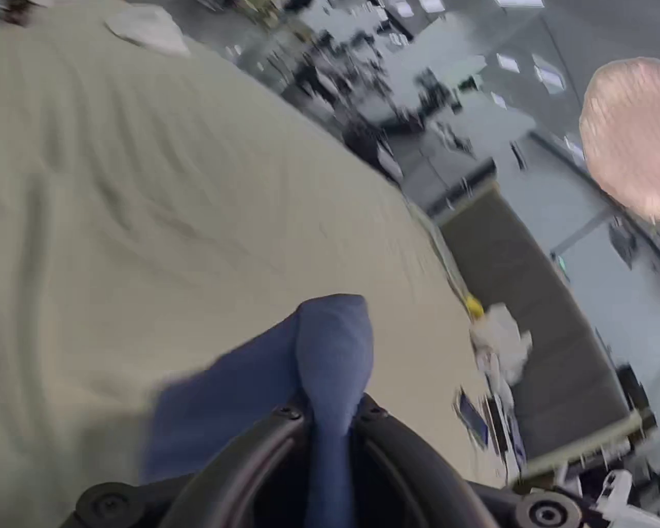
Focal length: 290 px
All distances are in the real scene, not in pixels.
Judging from the image, how far is the spot at pixel 253,69 from the spot at pixel 511,131? about 299.6 centimeters
The spot at pixel 501,393 or the spot at pixel 407,152: which one is farther away from the camera? the spot at pixel 407,152
Which of the spot at pixel 221,145 or the spot at pixel 511,131 is the shorter distance from the camera? the spot at pixel 221,145
The spot at pixel 253,69 is how far from the camera? about 294.2 centimeters
